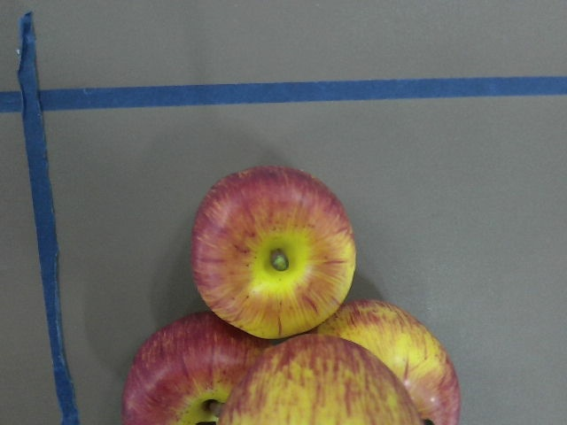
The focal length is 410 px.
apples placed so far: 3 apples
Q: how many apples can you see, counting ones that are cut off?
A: there are four apples in view.
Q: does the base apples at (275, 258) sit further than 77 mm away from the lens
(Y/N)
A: Y.
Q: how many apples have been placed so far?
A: 3 apples have been placed so far.
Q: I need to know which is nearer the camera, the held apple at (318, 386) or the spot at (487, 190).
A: The held apple at (318, 386).
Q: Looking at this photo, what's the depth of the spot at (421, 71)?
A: 209 mm.
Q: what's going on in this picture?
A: some apples are grouped together on a grey surface marked with blue tape, seen from above.
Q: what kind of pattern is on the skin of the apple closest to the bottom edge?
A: it has reddish streaks and speckles over yellow.
